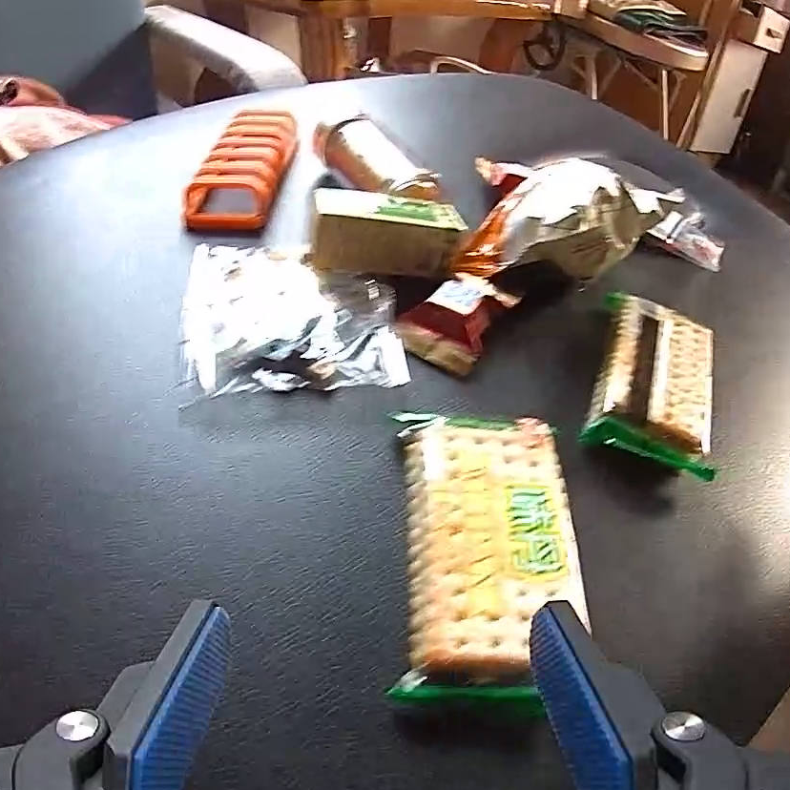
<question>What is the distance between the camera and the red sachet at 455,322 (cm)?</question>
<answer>around 24.8 centimetres</answer>
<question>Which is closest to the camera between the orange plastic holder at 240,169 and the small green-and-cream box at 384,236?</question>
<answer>the small green-and-cream box</answer>
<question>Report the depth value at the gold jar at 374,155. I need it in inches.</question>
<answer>around 12.0 inches</answer>
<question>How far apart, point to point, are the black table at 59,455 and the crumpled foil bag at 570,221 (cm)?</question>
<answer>around 24.3 centimetres</answer>
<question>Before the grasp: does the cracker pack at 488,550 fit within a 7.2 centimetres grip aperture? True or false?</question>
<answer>true</answer>
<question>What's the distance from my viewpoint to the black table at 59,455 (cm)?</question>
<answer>around 21.1 centimetres</answer>
